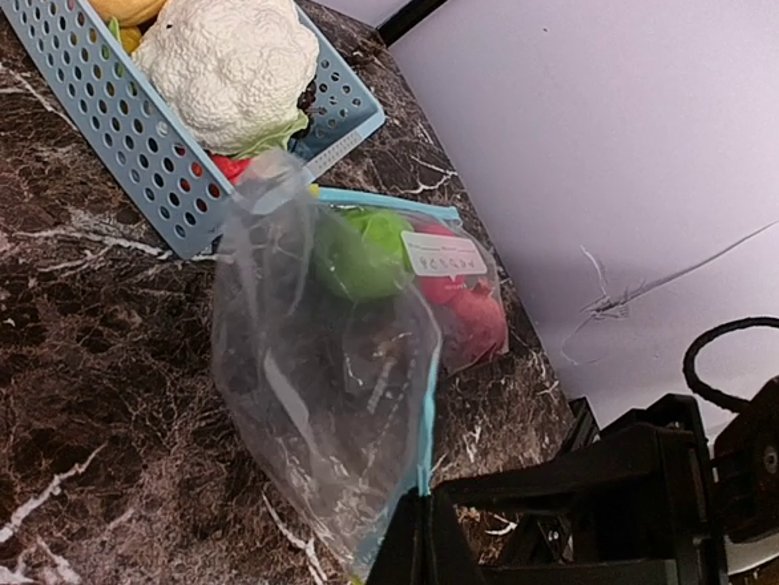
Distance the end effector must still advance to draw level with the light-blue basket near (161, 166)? 161 millimetres.
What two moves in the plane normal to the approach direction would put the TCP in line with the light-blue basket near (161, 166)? Left by 143 millimetres, up by 49 millimetres.
